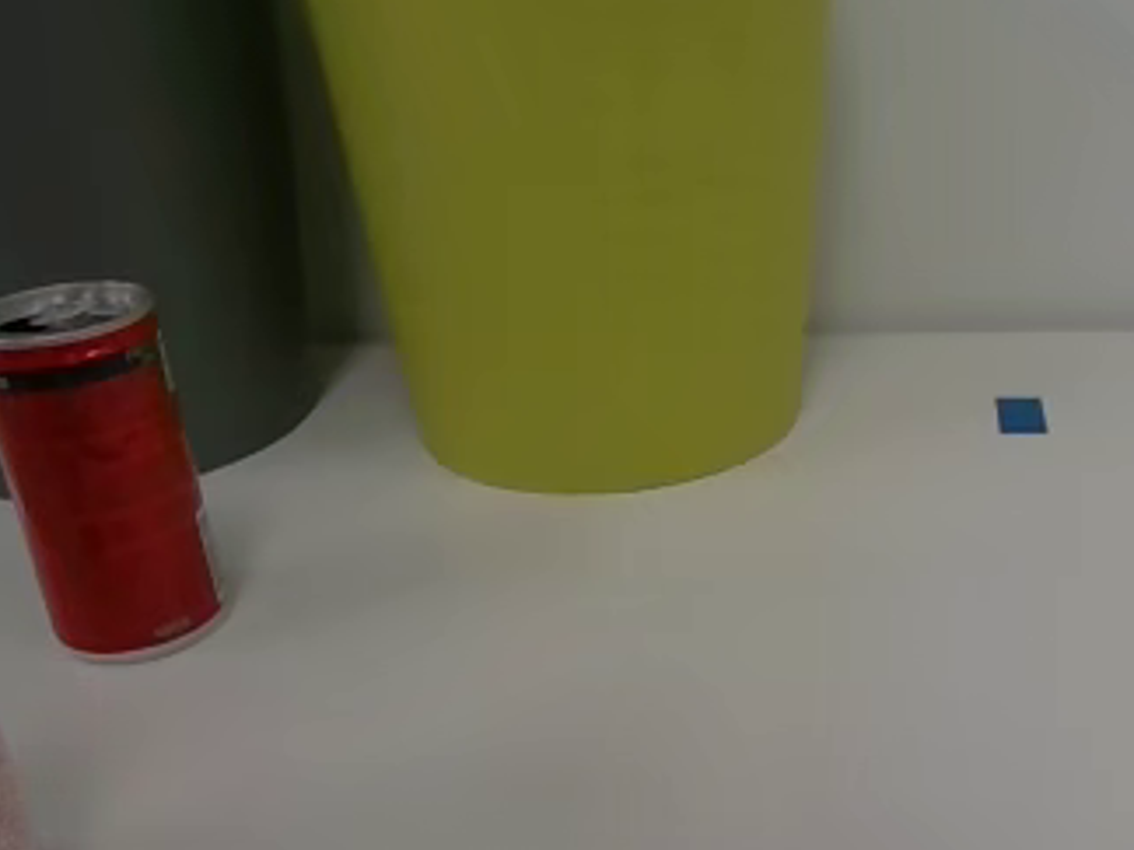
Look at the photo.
Q: Quick one: is the red can at (89,470) under 3 cm wide? (yes/no)
A: No
Q: Give the true size of the red can at (89,470) along its longest axis. I need it in cm.
A: 11
Q: what is distance of the red can at (89,470) to the camera
I need it in cm.
A: 39
Q: Work out how far the gray bin at (82,124) is from the camera's viewpoint. I need it in cm.
A: 46
Q: how far away is the gray bin at (82,124) from the light green bin at (572,124)
I need it in cm.
A: 17
